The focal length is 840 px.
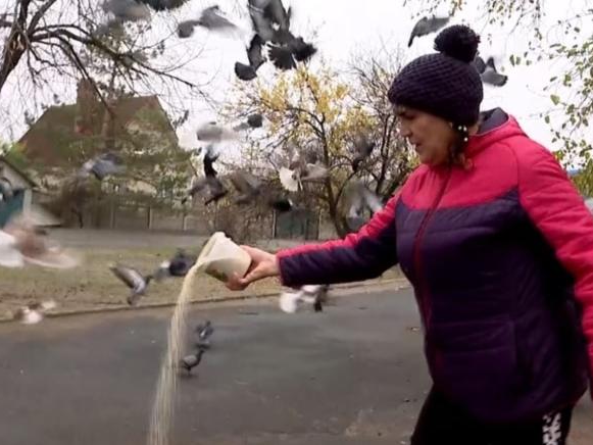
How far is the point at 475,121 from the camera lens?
2103mm

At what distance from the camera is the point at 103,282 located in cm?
1566

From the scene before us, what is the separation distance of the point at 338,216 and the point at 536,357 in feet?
24.2

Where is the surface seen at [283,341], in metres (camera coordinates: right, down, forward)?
(-0.17, 1.49, 10.51)

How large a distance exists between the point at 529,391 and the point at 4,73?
11.0 m

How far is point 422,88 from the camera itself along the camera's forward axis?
207 centimetres

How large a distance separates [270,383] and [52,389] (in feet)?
6.39

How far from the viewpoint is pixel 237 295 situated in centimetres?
1579

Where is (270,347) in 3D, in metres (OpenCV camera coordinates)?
(-0.30, 1.49, 10.01)

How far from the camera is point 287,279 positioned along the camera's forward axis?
2536 millimetres

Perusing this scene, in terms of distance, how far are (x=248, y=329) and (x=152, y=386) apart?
411 cm

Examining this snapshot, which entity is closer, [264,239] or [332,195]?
[332,195]

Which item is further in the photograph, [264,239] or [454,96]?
[264,239]

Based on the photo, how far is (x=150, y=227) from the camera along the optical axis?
21681mm

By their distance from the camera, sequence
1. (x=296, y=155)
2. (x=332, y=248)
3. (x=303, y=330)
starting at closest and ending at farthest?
(x=332, y=248) → (x=296, y=155) → (x=303, y=330)

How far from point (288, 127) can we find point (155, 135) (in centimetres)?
741

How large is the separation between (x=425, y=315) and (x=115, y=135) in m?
13.6

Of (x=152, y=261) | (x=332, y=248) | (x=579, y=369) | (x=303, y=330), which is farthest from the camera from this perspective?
(x=152, y=261)

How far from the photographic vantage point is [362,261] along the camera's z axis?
2.46 meters

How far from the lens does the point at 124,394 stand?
7082 mm

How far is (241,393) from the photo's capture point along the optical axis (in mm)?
7259

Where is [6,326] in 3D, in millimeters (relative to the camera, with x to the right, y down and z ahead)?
(-3722, 1330, 10797)

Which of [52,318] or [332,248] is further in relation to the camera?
[52,318]
